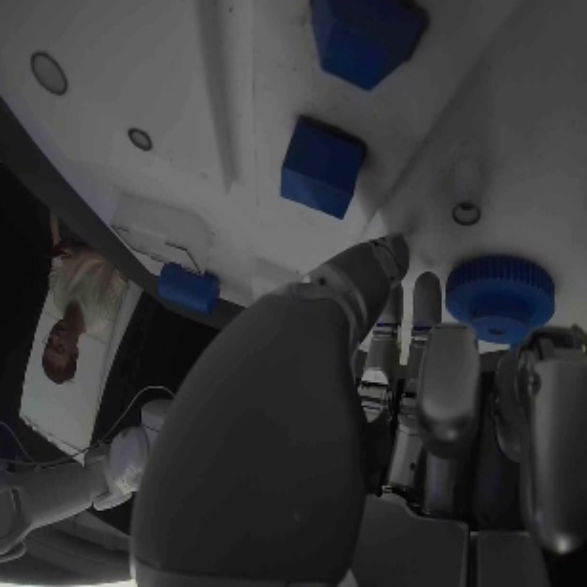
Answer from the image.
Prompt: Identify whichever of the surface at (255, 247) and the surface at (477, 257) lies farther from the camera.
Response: the surface at (255, 247)

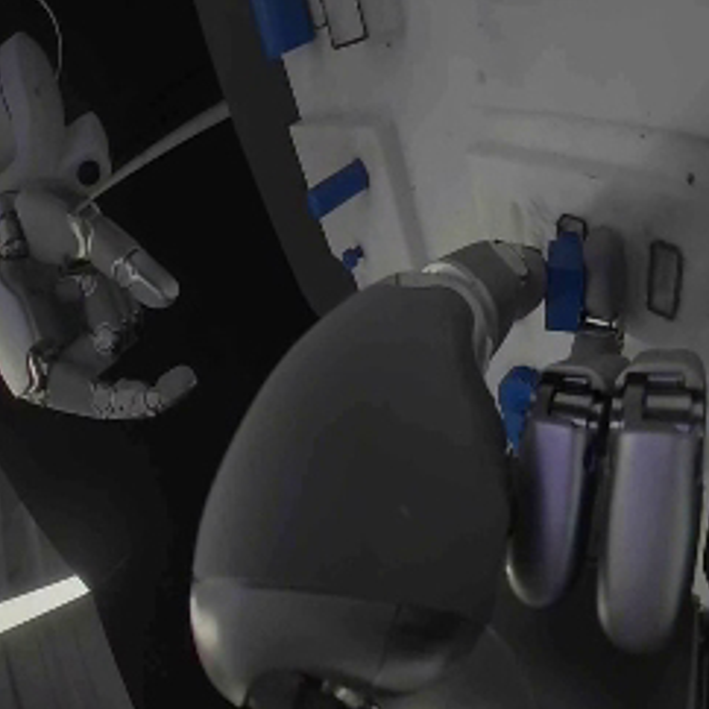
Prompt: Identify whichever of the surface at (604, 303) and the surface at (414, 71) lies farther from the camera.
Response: the surface at (414, 71)

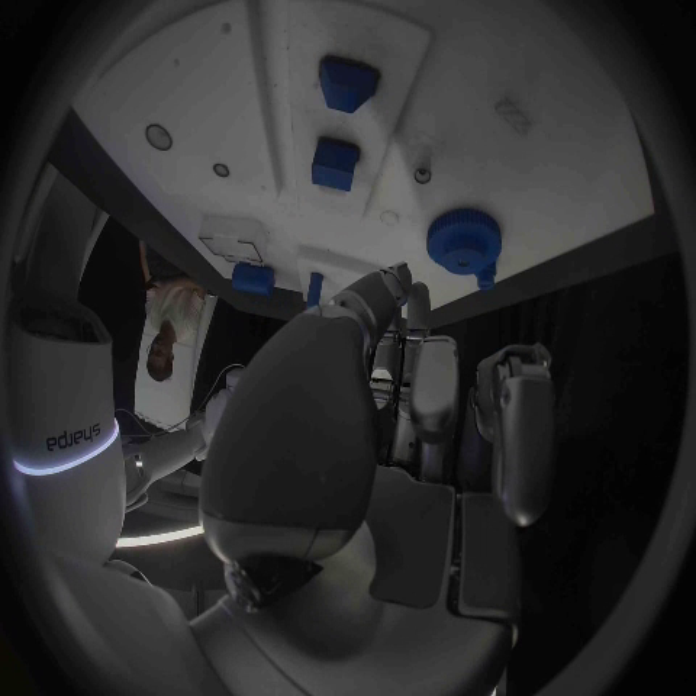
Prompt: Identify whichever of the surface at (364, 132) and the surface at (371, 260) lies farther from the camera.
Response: the surface at (371, 260)

